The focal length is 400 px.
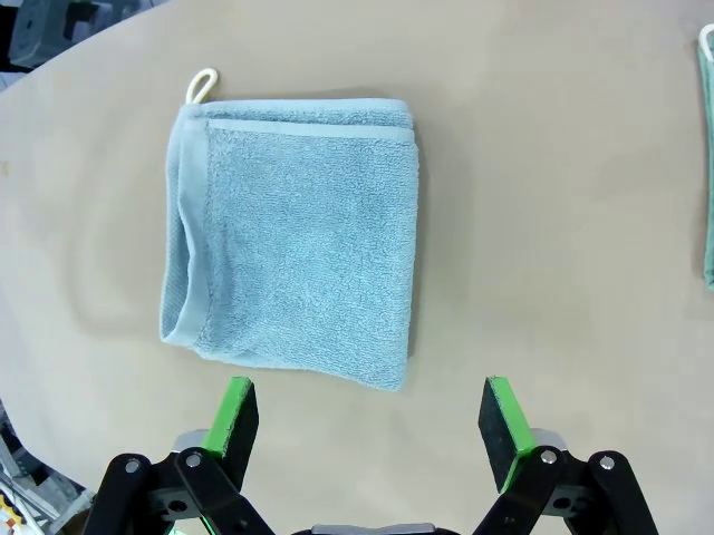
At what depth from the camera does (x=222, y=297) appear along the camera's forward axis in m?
0.275

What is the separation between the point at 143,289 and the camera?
327 millimetres

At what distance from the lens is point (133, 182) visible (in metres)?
0.299

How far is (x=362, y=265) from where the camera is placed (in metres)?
0.251

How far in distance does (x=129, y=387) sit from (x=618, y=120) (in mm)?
491

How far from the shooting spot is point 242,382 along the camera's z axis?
0.441 ft

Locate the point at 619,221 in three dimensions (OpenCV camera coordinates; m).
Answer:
(0.166, -0.035, 0.219)

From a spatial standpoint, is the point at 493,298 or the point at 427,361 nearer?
the point at 493,298

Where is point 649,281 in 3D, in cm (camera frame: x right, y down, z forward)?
(19.6, 0.3, 22.3)

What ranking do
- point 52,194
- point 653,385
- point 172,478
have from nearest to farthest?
point 172,478 → point 653,385 → point 52,194

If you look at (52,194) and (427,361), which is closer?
(427,361)

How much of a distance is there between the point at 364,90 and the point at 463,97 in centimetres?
6.2

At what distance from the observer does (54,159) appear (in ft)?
1.043

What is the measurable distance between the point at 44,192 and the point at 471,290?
430 mm

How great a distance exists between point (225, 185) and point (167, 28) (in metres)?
0.148

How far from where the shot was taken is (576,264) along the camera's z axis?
0.235 meters

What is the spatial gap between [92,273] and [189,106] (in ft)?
0.673

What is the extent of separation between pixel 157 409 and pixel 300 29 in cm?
37.5

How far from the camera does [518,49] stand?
0.678 feet

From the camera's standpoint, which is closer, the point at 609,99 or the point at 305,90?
the point at 609,99

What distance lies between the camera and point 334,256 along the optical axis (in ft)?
0.842

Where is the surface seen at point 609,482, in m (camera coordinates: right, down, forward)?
(0.066, 0.054, 0.082)

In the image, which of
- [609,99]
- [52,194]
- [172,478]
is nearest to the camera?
[172,478]
